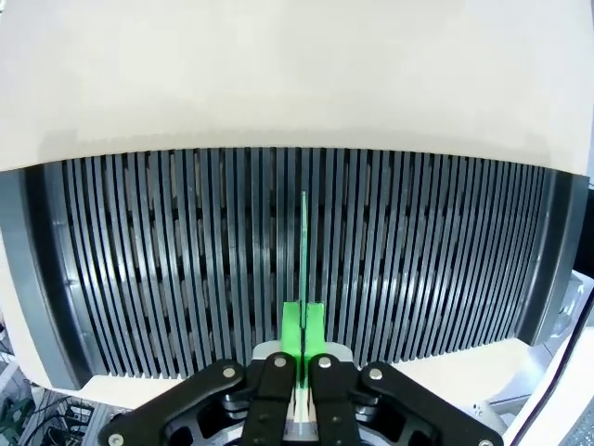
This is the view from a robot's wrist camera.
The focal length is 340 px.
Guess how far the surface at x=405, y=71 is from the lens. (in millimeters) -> 222
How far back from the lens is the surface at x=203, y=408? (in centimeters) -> 8.8
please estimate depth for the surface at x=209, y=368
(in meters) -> 0.100
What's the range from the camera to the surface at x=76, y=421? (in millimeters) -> 1049
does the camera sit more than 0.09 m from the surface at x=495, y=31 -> Yep.
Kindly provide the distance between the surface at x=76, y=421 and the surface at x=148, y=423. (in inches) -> 61.1
